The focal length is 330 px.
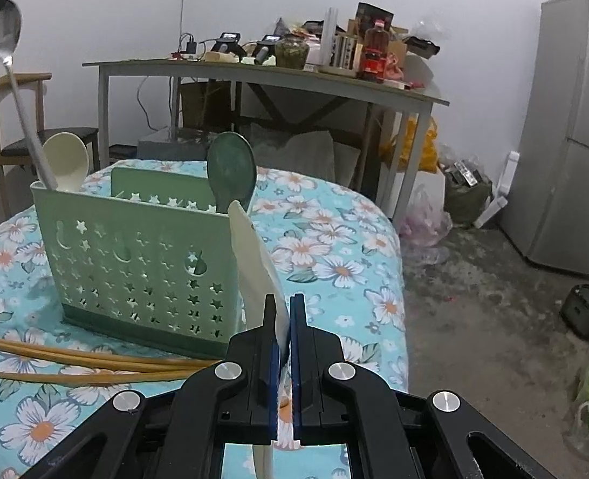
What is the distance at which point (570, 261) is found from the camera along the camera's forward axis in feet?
4.76

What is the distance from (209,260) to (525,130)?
2253 mm

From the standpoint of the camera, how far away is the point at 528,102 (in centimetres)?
163.7

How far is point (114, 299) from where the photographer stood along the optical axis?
0.25m

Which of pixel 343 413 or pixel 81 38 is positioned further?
pixel 81 38

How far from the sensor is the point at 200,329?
0.26m

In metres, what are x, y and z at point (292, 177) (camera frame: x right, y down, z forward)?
(-0.003, -0.116, 0.621)

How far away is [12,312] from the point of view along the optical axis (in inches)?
9.52

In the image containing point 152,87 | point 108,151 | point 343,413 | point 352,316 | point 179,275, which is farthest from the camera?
point 152,87

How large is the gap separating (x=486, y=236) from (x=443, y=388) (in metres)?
1.32

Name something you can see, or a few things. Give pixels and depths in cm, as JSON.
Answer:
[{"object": "cream flat plastic spatula", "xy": [257, 264], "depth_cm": 10.8}, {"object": "green perforated caddy", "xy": [141, 270], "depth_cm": 23.3}]

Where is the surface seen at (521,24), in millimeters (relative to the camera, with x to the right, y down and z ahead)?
(1495, -1372, 1433)

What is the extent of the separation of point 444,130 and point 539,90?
727 millimetres

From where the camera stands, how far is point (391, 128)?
71.26 inches

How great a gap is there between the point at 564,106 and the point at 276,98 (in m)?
1.66

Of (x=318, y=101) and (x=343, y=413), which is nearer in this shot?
(x=343, y=413)

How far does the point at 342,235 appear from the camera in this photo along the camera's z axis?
479 millimetres

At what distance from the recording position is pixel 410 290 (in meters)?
1.26
